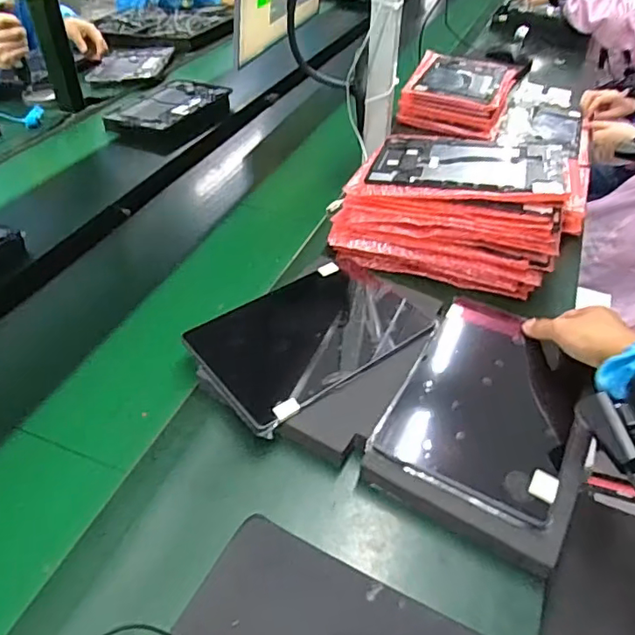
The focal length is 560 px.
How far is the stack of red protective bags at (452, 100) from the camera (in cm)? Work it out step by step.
Endpoints: (402, 87), (506, 106)
True size ≈ 23.2 cm
Size in the image = √((506 − 402)² + (106 − 87)²) = 106 px
Distance from the camera = focal length × true size ÷ size in the image = 560 × 23.2 ÷ 106 = 122.6 cm
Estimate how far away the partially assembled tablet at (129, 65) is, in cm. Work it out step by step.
Endpoints: (90, 71), (170, 62)
True size ≈ 20.5 cm
Size in the image = √((170 − 90)² + (71 − 62)²) = 81 px
Distance from the camera = focal length × true size ÷ size in the image = 560 × 20.5 ÷ 81 = 141.7 cm
